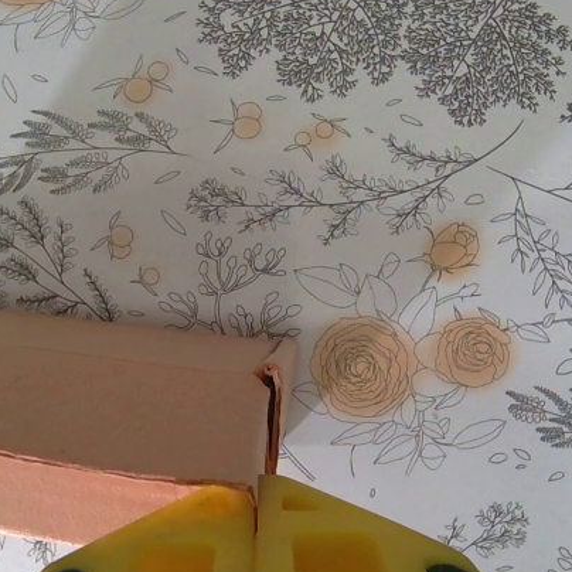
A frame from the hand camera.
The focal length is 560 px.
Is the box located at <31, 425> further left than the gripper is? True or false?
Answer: true
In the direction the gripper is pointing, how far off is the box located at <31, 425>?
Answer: 2.8 cm
